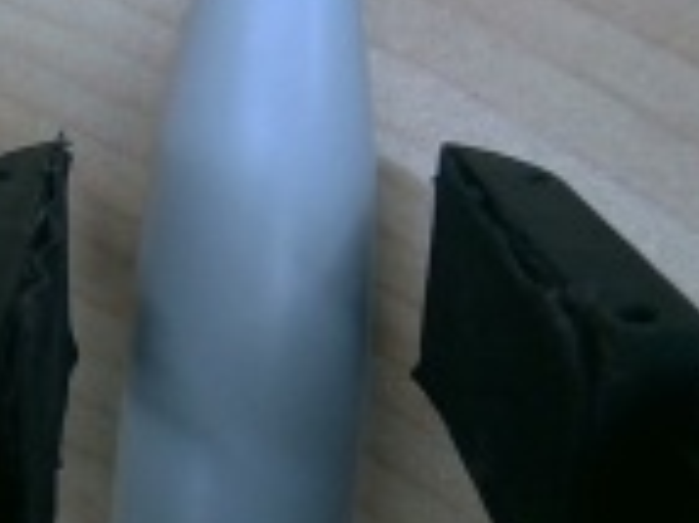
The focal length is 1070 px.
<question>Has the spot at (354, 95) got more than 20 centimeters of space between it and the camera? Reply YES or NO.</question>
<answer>NO.</answer>
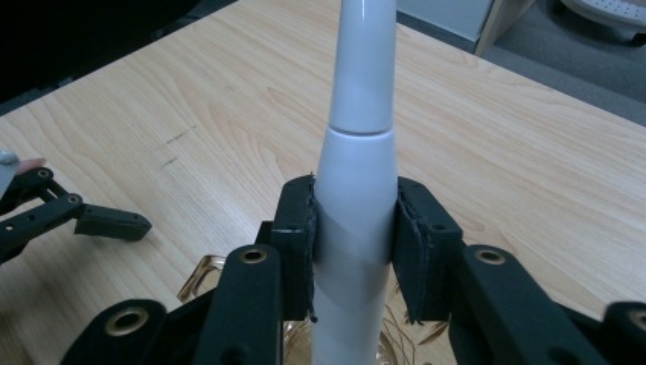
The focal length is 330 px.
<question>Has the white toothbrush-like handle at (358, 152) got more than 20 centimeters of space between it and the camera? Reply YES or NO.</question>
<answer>NO.</answer>
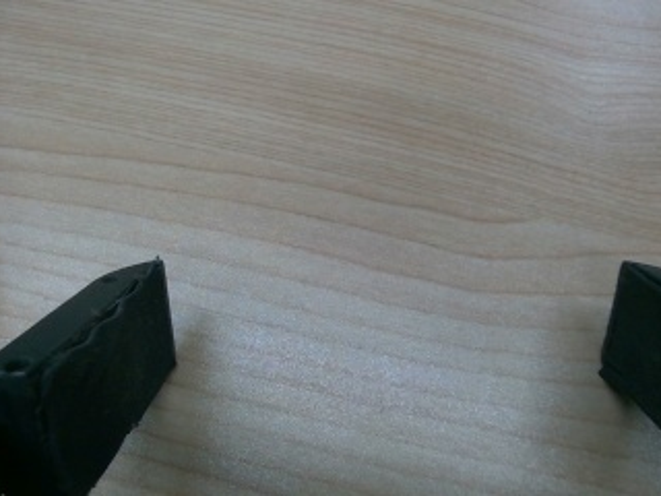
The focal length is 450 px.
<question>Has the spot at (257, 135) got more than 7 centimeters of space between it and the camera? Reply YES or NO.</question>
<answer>YES.</answer>
